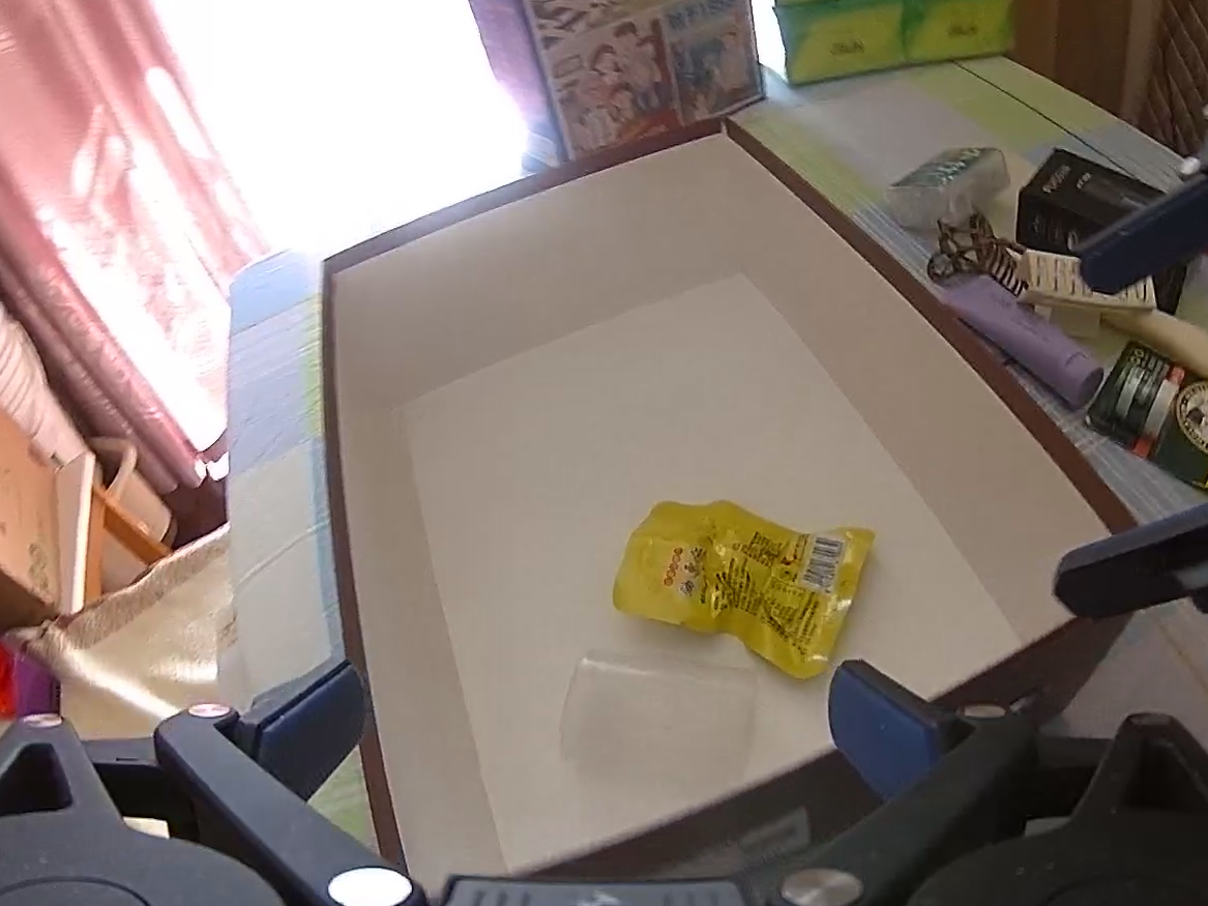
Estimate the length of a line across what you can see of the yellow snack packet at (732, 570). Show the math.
True size ≈ 10.4 cm
Edge pixels: (630, 535), (849, 610)
Apparent size = √((849 − 630)² + (610 − 535)²) = 231 px
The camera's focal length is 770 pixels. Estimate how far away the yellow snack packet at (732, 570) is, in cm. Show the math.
Distance = focal length × true size ÷ apparent size = 770 × 10.4 ÷ 231 = 34.7 cm
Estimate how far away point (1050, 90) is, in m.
0.57
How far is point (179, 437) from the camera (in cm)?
152.3
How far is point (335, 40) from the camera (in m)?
1.36
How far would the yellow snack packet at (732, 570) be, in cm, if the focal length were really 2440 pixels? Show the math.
Distance = focal length × true size ÷ apparent size = 2440 × 10.4 ÷ 231 = 109.9 cm
